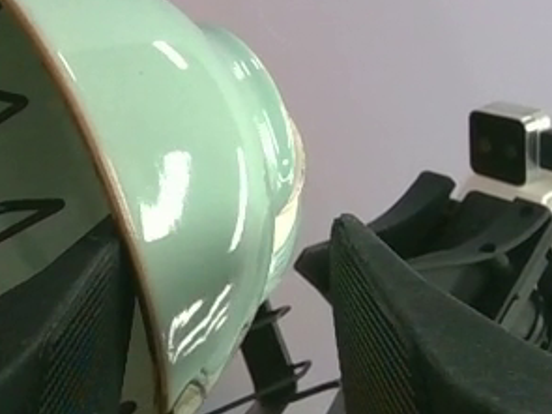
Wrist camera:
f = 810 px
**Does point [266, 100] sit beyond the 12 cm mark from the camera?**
yes

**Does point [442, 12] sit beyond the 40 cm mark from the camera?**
yes

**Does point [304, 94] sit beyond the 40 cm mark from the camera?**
yes

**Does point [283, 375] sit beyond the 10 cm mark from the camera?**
yes

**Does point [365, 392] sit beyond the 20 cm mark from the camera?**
no

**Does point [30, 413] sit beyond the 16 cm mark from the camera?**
no

